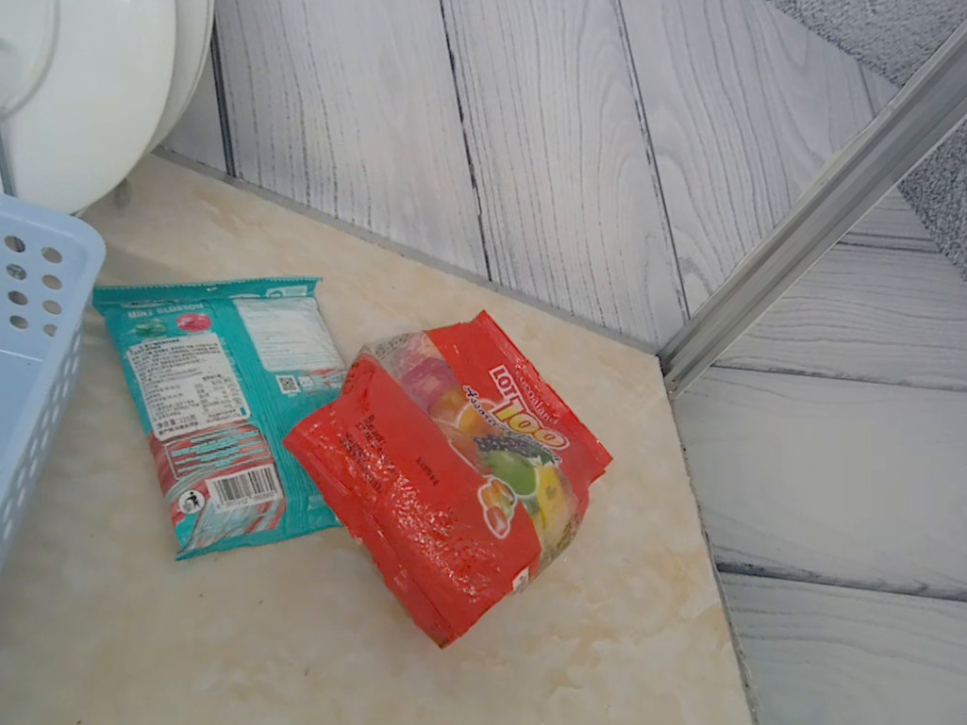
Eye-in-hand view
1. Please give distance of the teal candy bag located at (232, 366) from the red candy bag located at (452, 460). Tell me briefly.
I get 0.134 m.
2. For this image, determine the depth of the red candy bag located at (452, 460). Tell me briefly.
It's about 0.325 m away.
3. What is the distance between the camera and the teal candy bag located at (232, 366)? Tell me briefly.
0.355 m or so.
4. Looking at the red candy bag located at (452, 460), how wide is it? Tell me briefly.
0.144 m wide.
